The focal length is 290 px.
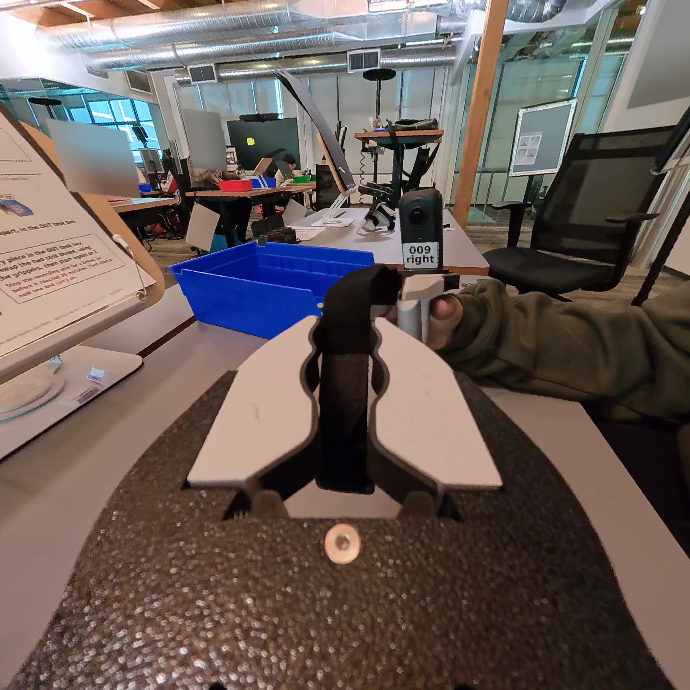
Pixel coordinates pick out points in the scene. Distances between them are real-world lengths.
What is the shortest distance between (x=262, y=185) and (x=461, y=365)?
395.1cm

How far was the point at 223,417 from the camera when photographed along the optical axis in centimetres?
7.7

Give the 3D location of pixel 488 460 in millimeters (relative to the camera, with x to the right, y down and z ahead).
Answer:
(33, 27, 67)

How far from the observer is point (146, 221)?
1891 millimetres

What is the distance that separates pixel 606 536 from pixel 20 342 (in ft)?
1.636

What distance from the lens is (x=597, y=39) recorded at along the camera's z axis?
3.416 meters

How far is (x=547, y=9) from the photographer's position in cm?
341.7

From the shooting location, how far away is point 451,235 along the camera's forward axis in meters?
1.095

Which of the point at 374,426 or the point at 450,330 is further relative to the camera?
the point at 450,330

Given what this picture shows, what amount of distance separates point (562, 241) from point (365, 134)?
74.70 inches

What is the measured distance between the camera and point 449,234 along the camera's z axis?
1.096 m

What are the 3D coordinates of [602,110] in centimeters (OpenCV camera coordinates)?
(347.4, -316.8, 390.5)

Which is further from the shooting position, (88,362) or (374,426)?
(88,362)

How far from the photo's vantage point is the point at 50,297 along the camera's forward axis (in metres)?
0.287

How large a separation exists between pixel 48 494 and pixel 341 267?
0.491 metres

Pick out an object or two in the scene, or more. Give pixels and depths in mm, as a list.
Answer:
- long black foam-like strip (345, 392): 118 mm

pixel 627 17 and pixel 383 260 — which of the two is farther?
pixel 627 17

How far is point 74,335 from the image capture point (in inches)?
11.26
